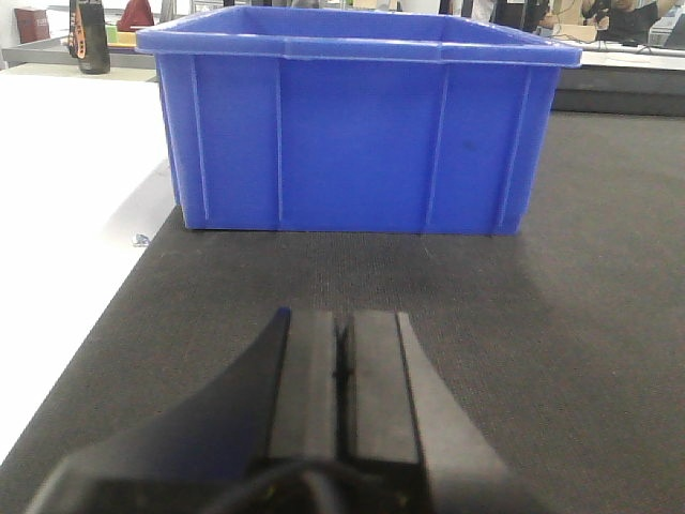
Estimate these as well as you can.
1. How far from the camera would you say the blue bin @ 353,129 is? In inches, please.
Approx. 17.5 inches
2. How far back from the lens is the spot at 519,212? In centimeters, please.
Approx. 49.1 centimeters
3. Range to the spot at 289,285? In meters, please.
Approx. 0.404 meters
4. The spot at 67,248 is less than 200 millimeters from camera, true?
Nope
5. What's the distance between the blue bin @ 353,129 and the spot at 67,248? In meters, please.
Approx. 0.284 meters
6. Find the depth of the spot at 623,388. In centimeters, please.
Approx. 31.7 centimeters
